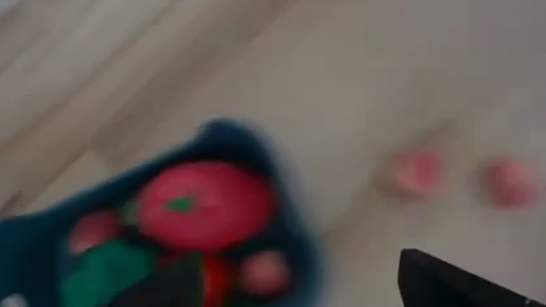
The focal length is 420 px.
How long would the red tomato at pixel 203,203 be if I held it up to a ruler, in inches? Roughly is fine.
Approximately 3in.
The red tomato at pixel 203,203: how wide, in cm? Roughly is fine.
Somewhere near 4cm.
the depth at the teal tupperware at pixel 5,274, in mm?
Depth: 204mm.
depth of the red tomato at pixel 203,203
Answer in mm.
194mm.
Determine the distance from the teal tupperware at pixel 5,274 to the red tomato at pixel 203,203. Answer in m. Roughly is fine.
approx 0.11m
